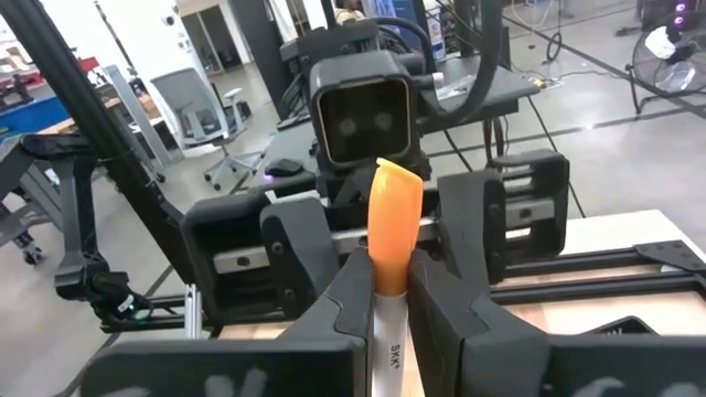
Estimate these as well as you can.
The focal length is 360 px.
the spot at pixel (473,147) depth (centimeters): 273.6
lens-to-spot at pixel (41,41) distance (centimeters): 40.2
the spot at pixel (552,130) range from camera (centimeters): 272.7
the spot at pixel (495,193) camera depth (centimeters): 15.3
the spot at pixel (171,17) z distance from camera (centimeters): 354.6
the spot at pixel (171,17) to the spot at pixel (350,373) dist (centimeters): 436.3
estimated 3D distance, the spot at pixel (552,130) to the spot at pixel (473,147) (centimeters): 61.6
